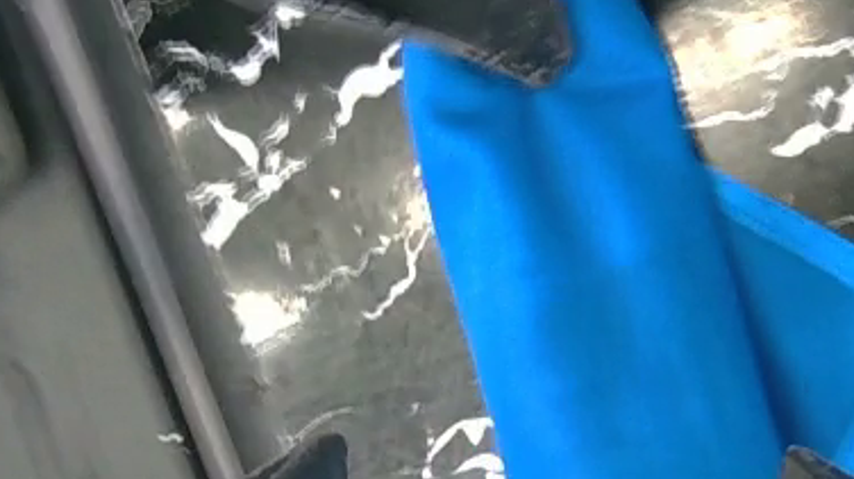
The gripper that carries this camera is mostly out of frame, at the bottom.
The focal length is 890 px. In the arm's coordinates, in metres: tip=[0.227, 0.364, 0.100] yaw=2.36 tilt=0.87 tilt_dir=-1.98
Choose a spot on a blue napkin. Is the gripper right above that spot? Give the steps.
Blue napkin: at (668, 328)
Going straight down, the gripper lands at: (650, 414)
Offset right in the image: about 0.002 m
Offset up in the image: about 0.019 m
Image right, in the arm's axes = (cos(yaw), sin(yaw)) = (cos(2.36), sin(2.36)) = (-0.710, 0.704)
Image up, in the arm's axes = (-sin(yaw), cos(yaw)) = (-0.704, -0.710)
Move = offset right * image right + offset up * image up = 0.002 * (-0.710, 0.704) + 0.019 * (-0.704, -0.710) = (-0.015, -0.012) m
Goal = tip + move = (0.227, 0.364) + (-0.015, -0.012) = (0.212, 0.352) m
Distance to move = sqrt((-0.015)^2 + (-0.012)^2) = 0.019 m
Lined up (within 0.02 m)? 0.019 < 0.02, so yes
